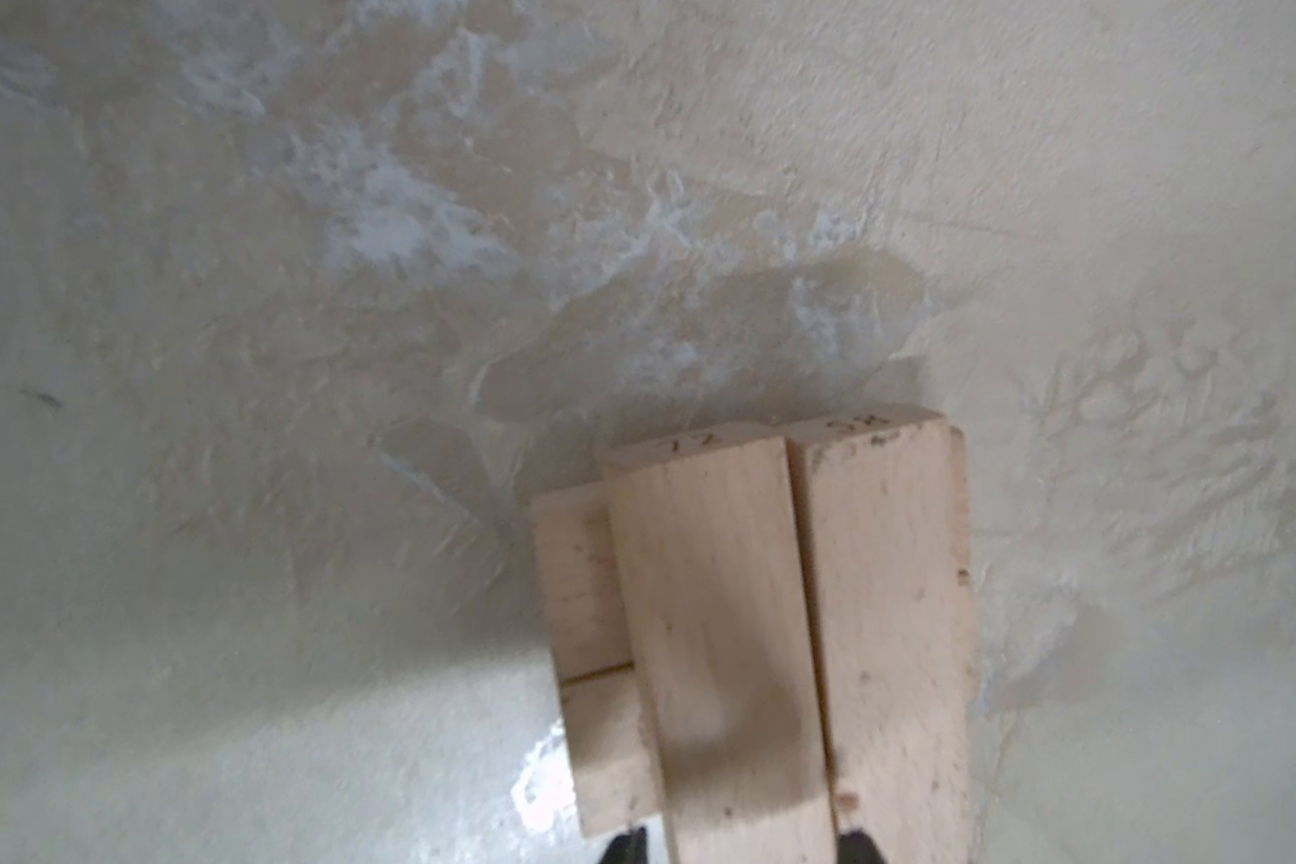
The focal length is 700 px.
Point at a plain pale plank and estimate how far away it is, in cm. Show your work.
Location: (703, 521)
Endpoints: (645, 712), (815, 686)
Apparent size = √((815 − 645)² + (712 − 686)²) = 172 px
Actual size ≈ 2.5 cm
Depth = focal length × actual size ÷ apparent size = 700 × 2.5 ÷ 172 = 10.2 cm
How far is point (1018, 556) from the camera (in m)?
0.15
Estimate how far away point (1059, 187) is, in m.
0.14
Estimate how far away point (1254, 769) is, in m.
0.18
